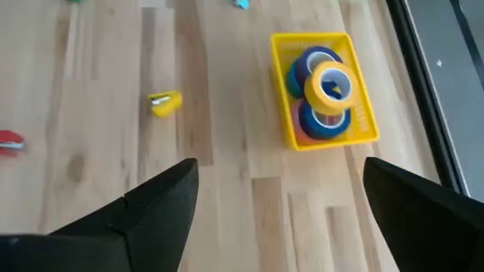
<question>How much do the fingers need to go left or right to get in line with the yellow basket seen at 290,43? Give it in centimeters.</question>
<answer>3.2cm to the right.</answer>
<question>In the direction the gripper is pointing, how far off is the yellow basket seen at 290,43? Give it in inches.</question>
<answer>11.8in.</answer>
